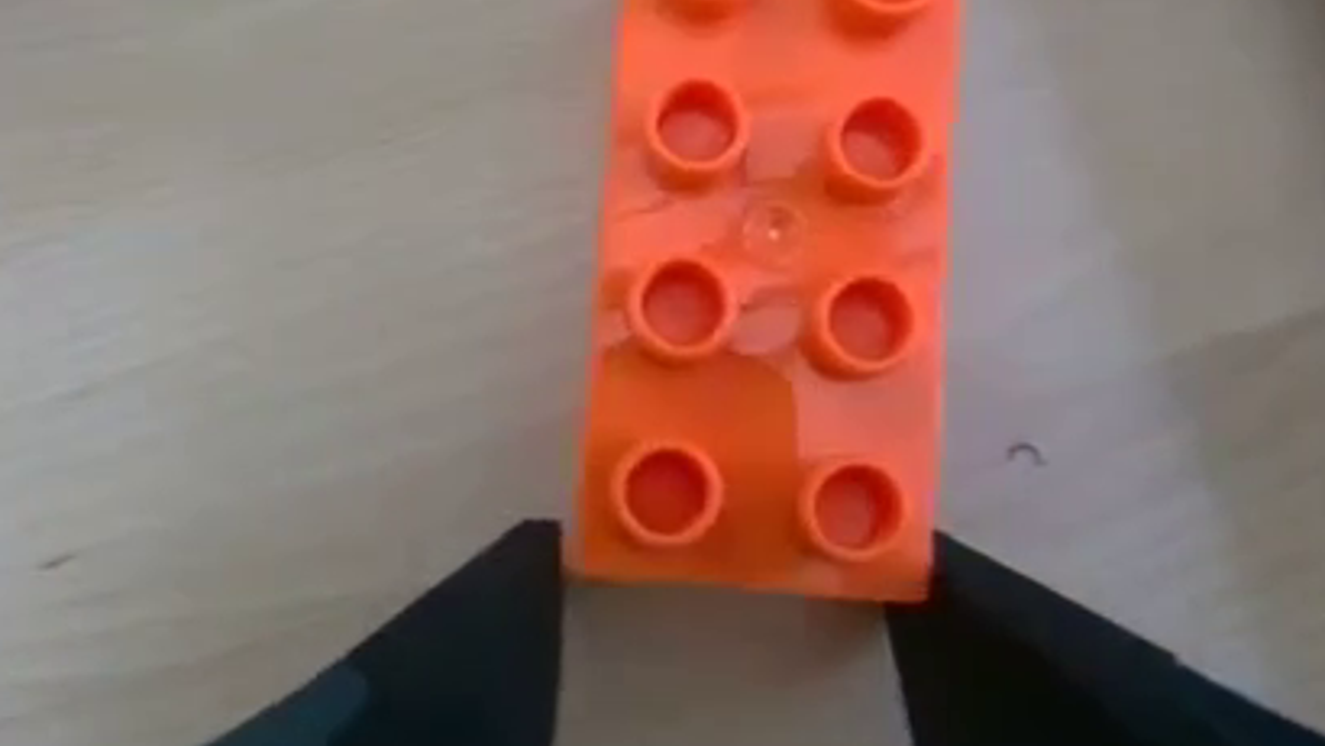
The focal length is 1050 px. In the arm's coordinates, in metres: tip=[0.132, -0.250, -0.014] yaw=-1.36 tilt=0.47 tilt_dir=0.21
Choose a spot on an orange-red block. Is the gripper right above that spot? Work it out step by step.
Orange-red block: pixel (770, 240)
Where the gripper would land: (733, 562)
Error right in the image ≈ 0.001 m
Error up in the image ≈ 0.027 m
Image right, in the arm's axes = (cos(yaw), sin(yaw)) = (cos(-1.36), sin(-1.36)) = (0.209, -0.978)
Image up, in the arm's axes = (-sin(yaw), cos(yaw)) = (0.978, 0.209)
Move = error right * image right + error up * image up = 0.001 * (0.209, -0.978) + 0.027 * (0.978, 0.209) = (0.027, 0.005) m
Target = tip + move = (0.132, -0.250) + (0.027, 0.005) = (0.159, -0.245) m
Distance to move = sqrt(0.027^2 + 0.005^2) = 0.027 m
Lined up (within 0.02 m)? 0.027 >= 0.02, so no
